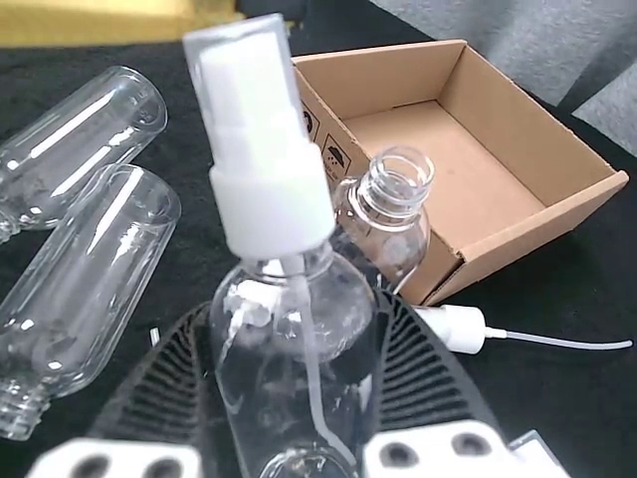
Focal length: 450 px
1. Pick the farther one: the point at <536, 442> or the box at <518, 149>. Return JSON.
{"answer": "box at <518, 149>"}
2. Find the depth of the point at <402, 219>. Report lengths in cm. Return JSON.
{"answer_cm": 14.2}
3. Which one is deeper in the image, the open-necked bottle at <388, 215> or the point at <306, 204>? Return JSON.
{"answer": "open-necked bottle at <388, 215>"}
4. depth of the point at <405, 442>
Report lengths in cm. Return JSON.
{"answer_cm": 8.0}
